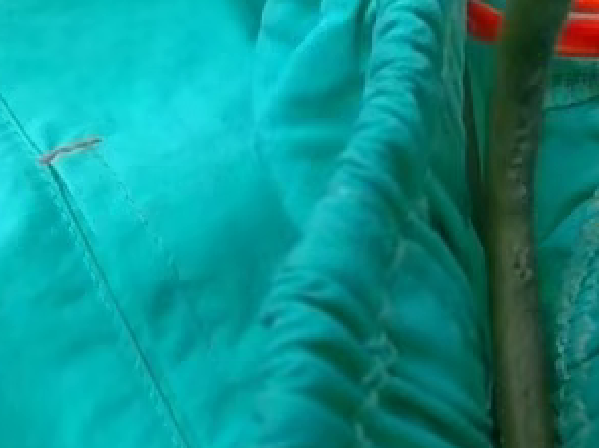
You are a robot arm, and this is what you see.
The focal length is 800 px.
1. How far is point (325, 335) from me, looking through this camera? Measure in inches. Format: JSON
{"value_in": 2.8}
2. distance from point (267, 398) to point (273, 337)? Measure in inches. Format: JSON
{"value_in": 0.2}
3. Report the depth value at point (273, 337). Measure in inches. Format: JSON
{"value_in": 3.0}
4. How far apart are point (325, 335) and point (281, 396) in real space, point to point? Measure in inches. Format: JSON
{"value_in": 0.3}
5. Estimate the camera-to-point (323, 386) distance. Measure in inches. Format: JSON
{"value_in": 2.8}
